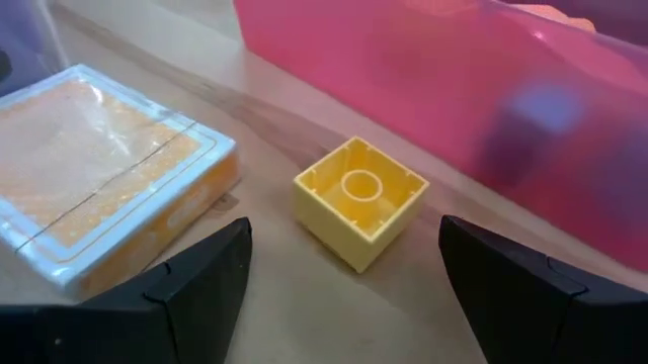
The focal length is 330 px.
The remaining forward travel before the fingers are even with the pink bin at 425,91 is 3.8 cm.
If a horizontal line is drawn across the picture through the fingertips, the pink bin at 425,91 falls above it.
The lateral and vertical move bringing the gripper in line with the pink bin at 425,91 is 3.0 cm right and 4.3 cm up.
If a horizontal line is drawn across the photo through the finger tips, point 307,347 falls below it.
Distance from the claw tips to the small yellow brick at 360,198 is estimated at 1.4 cm.
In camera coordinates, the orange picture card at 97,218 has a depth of 10.0 cm.
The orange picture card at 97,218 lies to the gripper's left.
